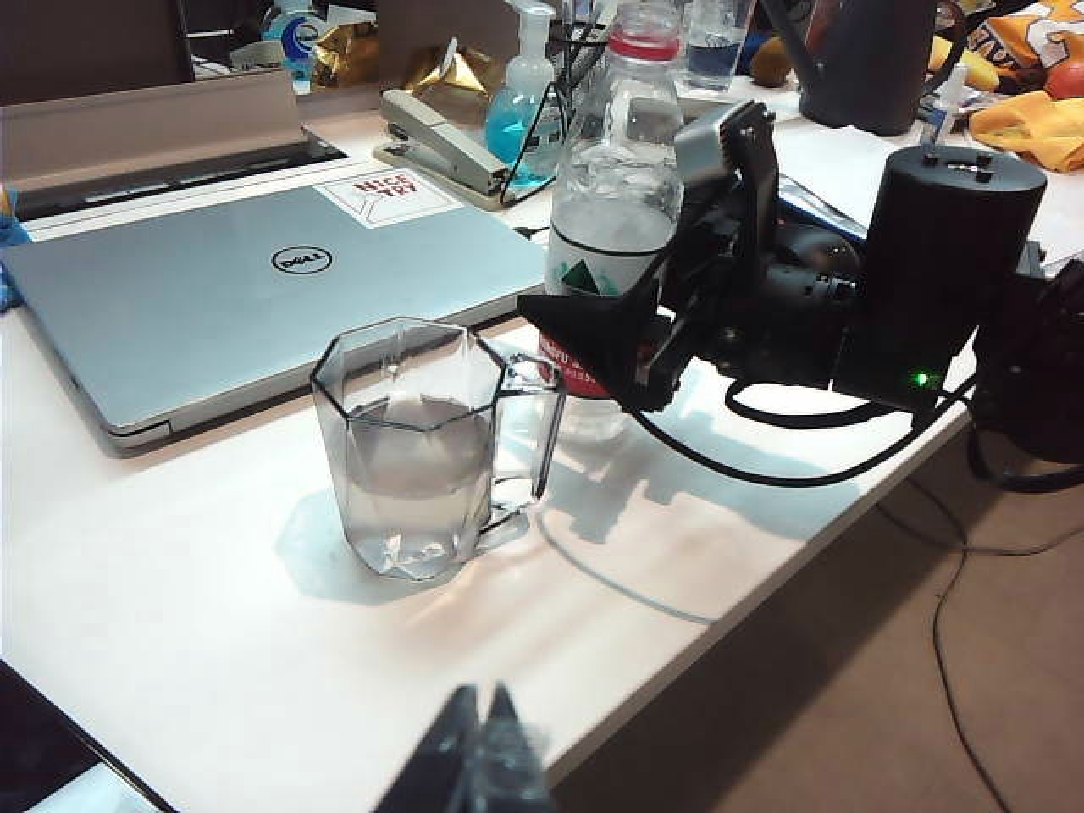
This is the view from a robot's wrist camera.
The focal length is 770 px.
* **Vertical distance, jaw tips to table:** 20.5 centimetres
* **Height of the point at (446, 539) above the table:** 2.6 centimetres
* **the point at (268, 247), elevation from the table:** 2.0 centimetres
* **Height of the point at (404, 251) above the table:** 2.0 centimetres
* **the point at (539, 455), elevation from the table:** 4.5 centimetres
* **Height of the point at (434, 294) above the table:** 2.1 centimetres
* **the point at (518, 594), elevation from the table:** 0.0 centimetres
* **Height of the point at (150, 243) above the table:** 2.0 centimetres
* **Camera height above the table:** 29.4 centimetres
